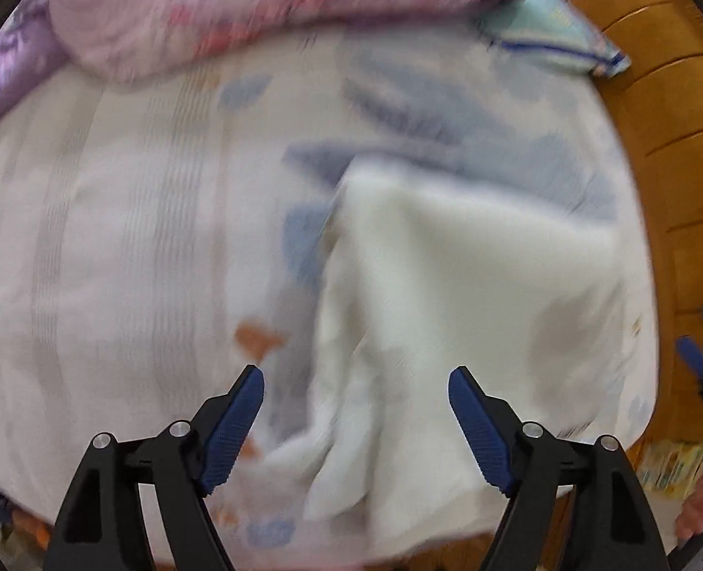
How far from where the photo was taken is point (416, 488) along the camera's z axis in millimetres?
201

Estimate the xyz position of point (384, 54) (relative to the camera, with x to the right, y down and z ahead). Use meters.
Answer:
(0.050, -0.364, 0.362)

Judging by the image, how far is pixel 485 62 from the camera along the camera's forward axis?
1.304 ft

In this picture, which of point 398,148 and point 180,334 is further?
point 398,148

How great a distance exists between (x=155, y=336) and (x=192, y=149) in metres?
0.224

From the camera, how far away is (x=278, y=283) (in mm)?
299

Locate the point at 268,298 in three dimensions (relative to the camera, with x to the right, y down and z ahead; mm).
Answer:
(-85, 13, 295)

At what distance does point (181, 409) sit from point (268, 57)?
475mm

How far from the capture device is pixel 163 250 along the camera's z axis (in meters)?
0.280

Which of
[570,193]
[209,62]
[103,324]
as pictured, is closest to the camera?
[103,324]

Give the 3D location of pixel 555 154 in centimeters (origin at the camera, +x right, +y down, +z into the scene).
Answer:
(35.4, -23.3, 39.5)

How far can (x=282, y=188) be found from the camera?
0.311 meters

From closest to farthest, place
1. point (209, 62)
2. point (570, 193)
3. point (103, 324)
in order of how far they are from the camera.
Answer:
point (103, 324), point (209, 62), point (570, 193)

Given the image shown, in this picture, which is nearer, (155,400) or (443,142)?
(155,400)

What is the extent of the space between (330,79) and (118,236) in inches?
13.43

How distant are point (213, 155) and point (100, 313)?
0.231 m

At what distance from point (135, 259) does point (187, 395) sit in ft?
0.531

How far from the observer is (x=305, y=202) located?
31.4 centimetres

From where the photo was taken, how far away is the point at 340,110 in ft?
1.105

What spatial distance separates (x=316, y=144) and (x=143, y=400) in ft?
1.178

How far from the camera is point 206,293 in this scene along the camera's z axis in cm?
28.4

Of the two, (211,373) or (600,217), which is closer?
(211,373)

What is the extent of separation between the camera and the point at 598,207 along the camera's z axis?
398 mm
